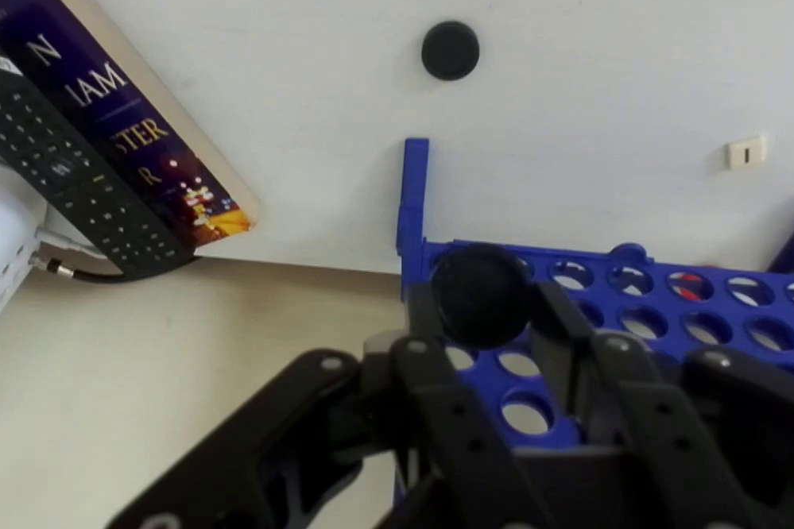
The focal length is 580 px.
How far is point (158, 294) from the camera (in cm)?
46.9
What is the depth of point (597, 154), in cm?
35.9
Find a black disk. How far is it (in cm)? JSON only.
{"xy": [480, 297], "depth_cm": 17.1}
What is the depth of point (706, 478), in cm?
7.9
